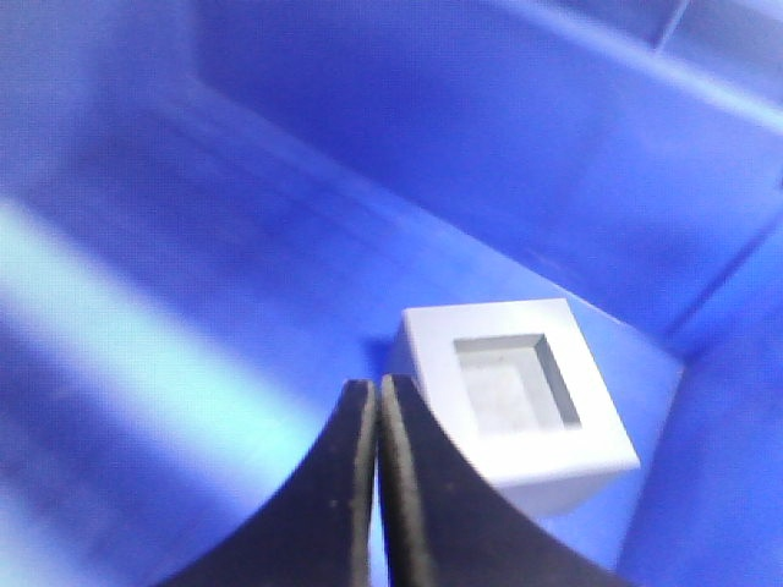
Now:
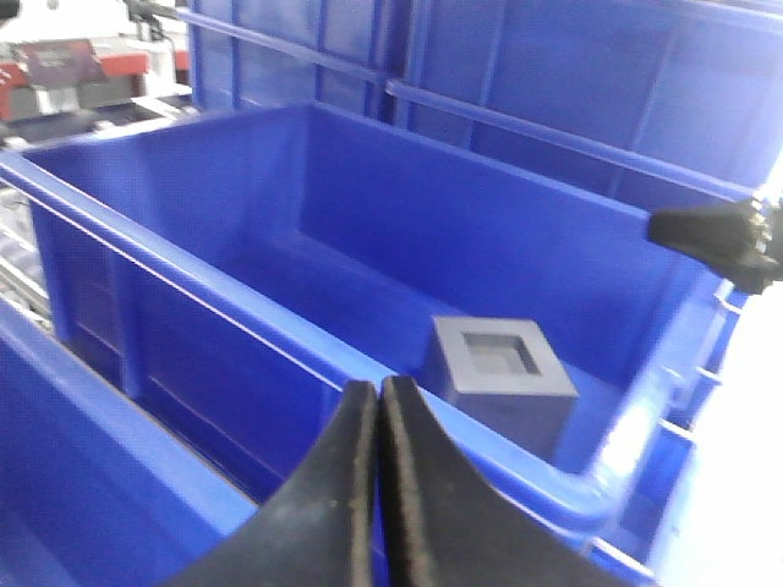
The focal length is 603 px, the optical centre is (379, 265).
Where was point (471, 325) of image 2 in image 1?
[465, 320]
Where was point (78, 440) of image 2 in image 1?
out of view
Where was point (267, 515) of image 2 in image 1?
on the gripper
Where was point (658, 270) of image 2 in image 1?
[762, 209]
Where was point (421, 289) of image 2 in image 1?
[383, 185]
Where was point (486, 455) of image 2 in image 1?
out of view
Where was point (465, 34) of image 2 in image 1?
out of view
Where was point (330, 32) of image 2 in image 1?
out of view
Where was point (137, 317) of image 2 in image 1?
out of view
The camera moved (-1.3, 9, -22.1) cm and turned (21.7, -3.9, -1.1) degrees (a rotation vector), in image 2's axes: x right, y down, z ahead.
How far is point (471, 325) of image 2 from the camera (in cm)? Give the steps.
In image 1: (465, 320)
Lens distortion: small
Corrected for the turn = (465, 320) rotated by (-21.7, 3.9, 1.1) degrees = (517, 576)
Disparity in y = 576 − 325 = 251 px
Pixels from centre = 576 − 265 = 311 px
Depth = (focal length × move down − pixels from centre × move ahead) / disparity = (603 × 9 − 311 × (-22.1)) / 251 = (5427 − (-6873.1)) / 251 = 12300.1 / 251 = 49.0 cm
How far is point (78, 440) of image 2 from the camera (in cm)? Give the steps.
In image 1: out of view, so can't triangulate
Depth by eye ≈ 28.3 cm
